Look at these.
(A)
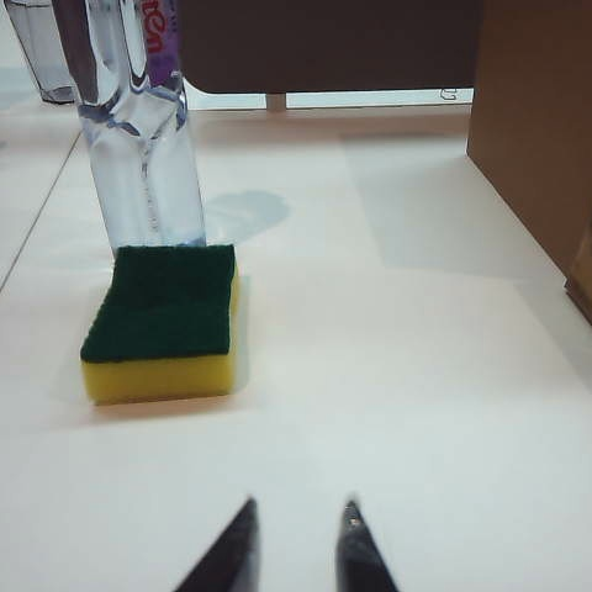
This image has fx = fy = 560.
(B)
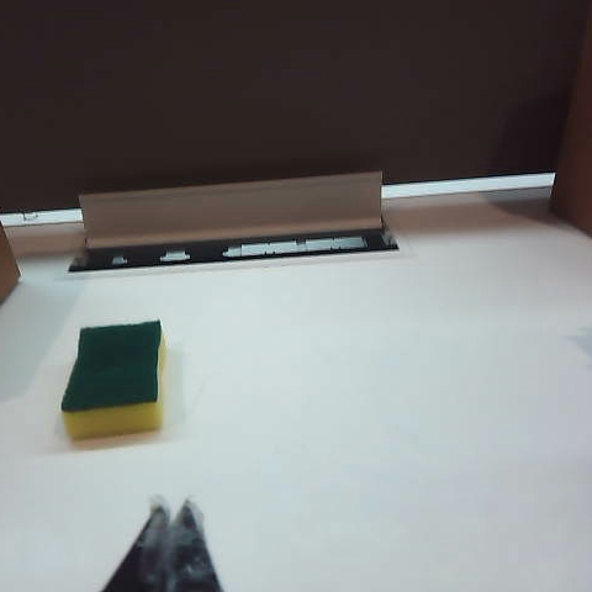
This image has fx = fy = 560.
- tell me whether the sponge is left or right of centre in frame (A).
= left
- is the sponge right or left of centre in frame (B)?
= left
